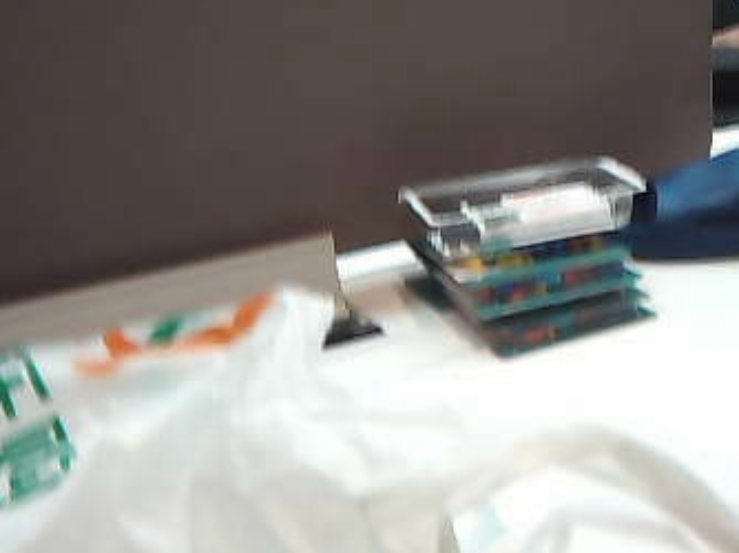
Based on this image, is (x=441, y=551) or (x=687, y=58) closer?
(x=441, y=551)

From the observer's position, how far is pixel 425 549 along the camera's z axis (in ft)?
0.85

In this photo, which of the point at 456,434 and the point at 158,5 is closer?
the point at 456,434

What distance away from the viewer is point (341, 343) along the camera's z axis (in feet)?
2.44

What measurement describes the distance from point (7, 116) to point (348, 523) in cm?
55.0

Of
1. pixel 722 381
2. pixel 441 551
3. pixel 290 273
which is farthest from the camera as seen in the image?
pixel 290 273

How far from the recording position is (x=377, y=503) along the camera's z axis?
26.5 cm

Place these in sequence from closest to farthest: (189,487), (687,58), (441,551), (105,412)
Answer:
(441,551), (189,487), (105,412), (687,58)

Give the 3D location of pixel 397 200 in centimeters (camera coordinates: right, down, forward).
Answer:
(2.3, -6.5, 86.1)

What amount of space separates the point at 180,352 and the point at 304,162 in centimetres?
48.0

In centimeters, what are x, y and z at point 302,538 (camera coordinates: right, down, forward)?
(-1.7, 6.9, 27.7)

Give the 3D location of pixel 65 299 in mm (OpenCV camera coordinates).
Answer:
(-214, 15, 754)

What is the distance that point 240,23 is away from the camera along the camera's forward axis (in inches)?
30.14

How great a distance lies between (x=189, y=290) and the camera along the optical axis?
2.568 ft

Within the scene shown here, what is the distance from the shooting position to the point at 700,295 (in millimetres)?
742

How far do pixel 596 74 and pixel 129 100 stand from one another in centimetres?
40.9

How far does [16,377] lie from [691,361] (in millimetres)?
433

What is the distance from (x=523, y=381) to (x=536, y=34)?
0.36 meters

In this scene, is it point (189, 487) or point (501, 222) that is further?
point (501, 222)

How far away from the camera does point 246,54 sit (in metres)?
0.78

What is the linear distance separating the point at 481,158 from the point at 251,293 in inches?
9.28

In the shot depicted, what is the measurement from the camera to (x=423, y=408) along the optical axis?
28.7cm

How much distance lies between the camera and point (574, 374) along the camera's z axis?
64.5 centimetres
